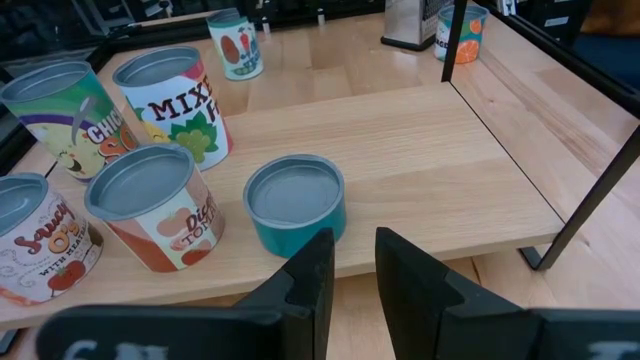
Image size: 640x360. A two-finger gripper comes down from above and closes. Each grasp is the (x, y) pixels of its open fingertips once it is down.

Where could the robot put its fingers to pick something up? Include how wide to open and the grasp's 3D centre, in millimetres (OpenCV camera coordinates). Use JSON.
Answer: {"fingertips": [[98, 250], [221, 178]], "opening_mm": 86, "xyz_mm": [-104, 18, 213]}

